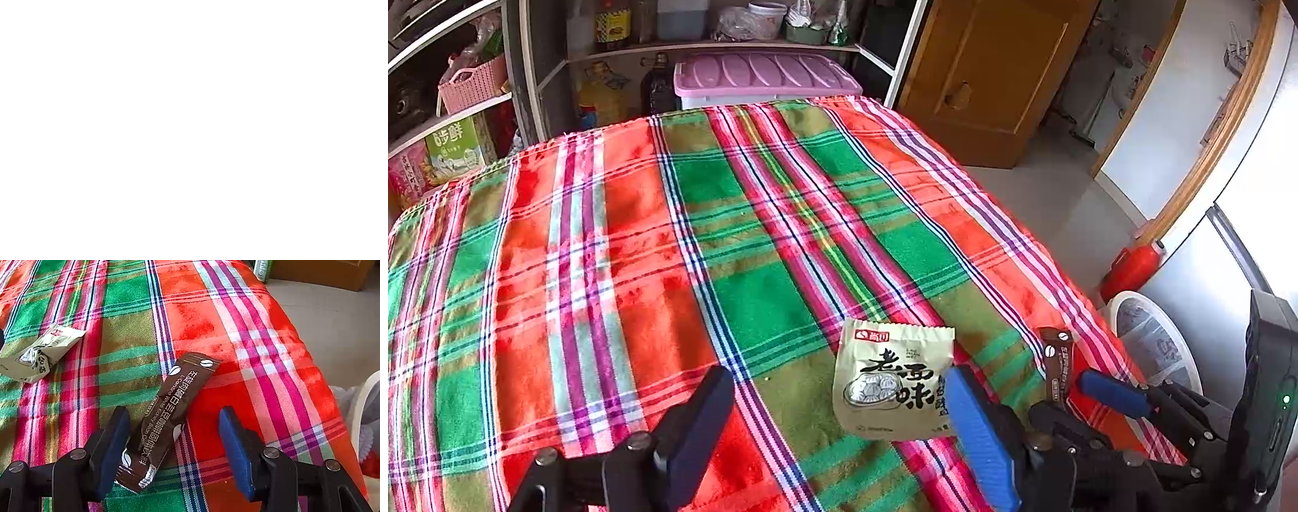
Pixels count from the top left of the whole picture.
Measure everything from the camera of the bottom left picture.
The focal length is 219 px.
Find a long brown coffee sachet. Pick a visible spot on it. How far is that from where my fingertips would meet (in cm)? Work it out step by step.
Where the fingertips would meet: pixel (174, 418), depth ≈ 12.9 cm
Long brown coffee sachet: pixel (167, 421), depth ≈ 11.5 cm
Forward = object depth − fingertip depth = 11.5 − 12.9 = -1.4 cm
Right of the fingertips ≈ -0.4 cm
Down from the fingertips ≈ -0.2 cm
Total distance = √(forward² + right² + down²) = √((-1.4)² + (-0.4)² + (-0.2)²) = 1.5 cm
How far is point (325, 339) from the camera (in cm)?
83.0
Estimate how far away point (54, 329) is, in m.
0.174
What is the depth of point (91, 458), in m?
0.074
